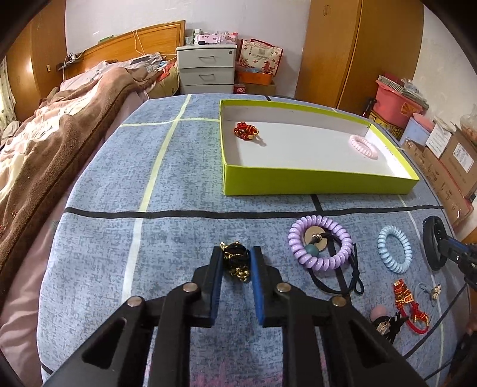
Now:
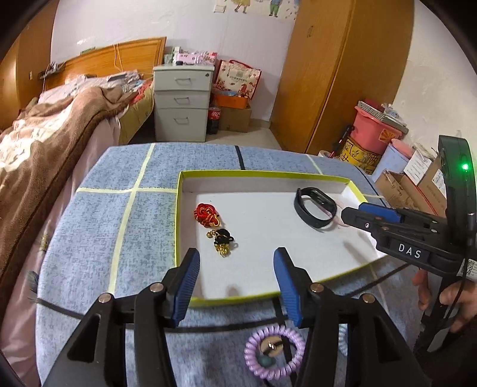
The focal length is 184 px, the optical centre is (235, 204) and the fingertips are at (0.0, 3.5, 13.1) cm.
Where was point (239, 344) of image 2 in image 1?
[282, 232]
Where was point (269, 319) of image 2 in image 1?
[310, 211]
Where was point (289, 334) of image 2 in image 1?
[332, 225]
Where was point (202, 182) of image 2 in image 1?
[239, 111]
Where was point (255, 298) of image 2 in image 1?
[295, 190]
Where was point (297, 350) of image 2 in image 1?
[342, 244]
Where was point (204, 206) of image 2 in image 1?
[243, 124]
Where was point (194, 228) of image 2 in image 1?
[234, 140]
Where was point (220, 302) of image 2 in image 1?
[261, 188]
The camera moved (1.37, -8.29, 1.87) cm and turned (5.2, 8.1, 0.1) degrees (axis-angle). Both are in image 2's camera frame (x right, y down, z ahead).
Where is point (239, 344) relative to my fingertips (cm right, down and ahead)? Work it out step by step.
Same point in image 1: (282, 232)
Lens distortion: too large to triangulate
Estimated depth ~ 12.1 cm
Right of the camera ~ 0.3 cm
Down from the camera ~ 11.8 cm
Offset = (right, down, depth) - fingertips = (0.3, 11.8, 12.1) - (0.0, 3.5, 13.1) = (0.3, 8.3, -1.0) cm
Between the fingers? no
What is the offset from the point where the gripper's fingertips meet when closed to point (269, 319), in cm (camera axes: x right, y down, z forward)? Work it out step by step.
Same point in image 1: (310, 211)
Lens distortion: too large to triangulate
Estimated depth ~ 14.1 cm
Right of the camera ~ 3.0 cm
Down from the camera ~ 10.4 cm
Offset = (right, down, depth) - fingertips = (3.0, 10.4, 14.1) - (0.0, 3.5, 13.1) = (3.0, 6.9, 1.0) cm
Between the fingers? no
